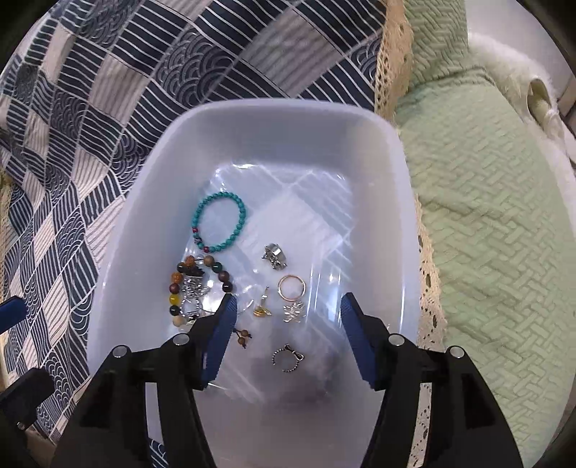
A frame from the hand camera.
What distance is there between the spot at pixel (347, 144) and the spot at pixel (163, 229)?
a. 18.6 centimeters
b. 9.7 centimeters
a. 18.6 centimeters
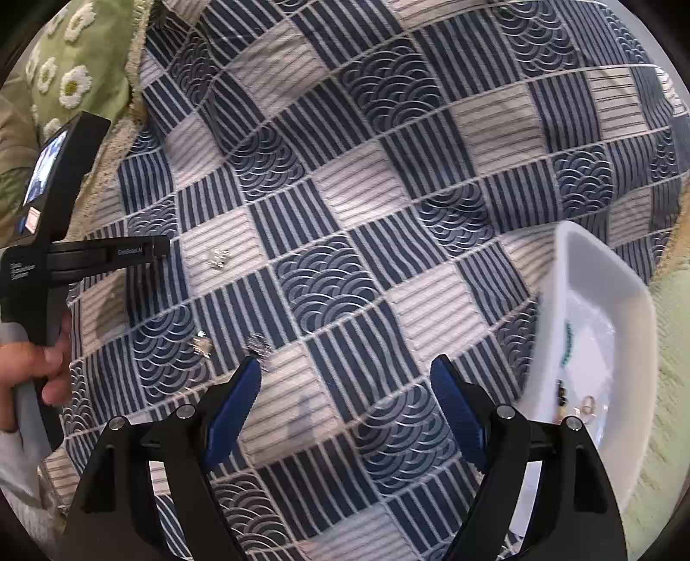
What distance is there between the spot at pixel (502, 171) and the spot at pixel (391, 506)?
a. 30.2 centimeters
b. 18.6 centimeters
a. 30.2 centimeters
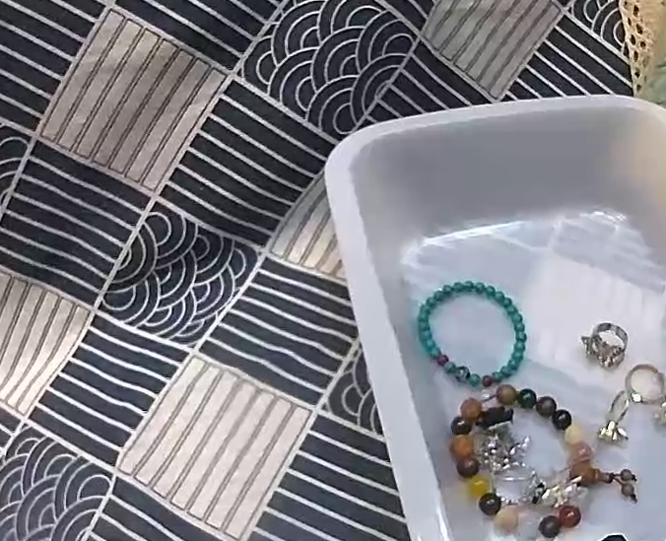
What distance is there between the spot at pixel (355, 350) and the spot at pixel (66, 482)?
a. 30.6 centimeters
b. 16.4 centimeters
b. 16.4 centimeters
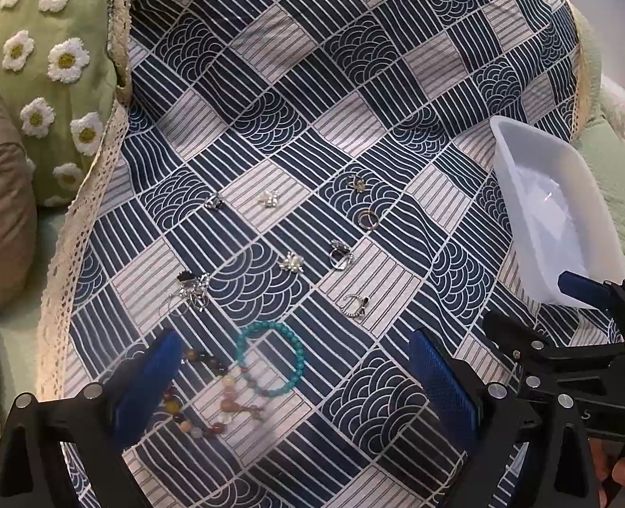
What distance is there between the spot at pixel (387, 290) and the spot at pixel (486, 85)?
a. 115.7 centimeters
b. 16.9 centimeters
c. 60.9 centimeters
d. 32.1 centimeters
d. 32.1 centimeters
